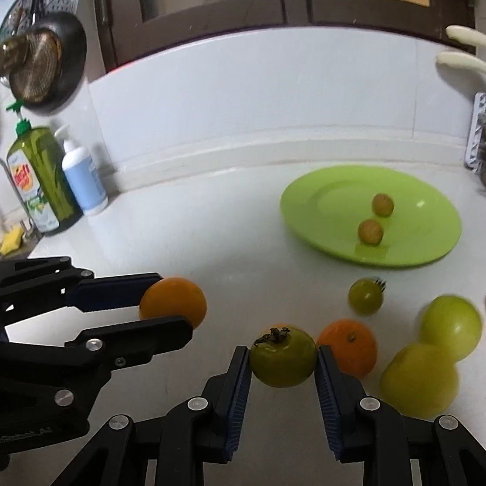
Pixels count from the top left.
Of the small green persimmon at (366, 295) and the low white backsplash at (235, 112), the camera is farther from the low white backsplash.
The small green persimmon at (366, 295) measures 3 cm across.
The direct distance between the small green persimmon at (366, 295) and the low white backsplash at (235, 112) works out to 38 cm.
